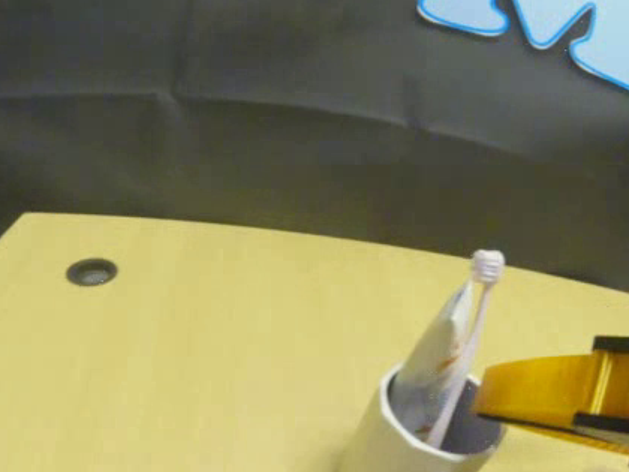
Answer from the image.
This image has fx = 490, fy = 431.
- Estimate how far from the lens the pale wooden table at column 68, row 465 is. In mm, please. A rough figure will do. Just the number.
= 288
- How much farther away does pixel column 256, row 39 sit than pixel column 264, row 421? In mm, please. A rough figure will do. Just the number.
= 223
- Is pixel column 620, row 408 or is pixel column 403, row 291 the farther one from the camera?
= pixel column 403, row 291
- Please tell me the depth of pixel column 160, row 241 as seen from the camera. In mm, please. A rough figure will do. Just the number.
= 636
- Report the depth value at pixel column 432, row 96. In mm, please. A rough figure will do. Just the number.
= 653
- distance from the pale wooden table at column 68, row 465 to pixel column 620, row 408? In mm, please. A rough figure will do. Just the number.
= 362
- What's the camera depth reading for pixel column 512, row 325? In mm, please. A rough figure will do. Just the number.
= 608
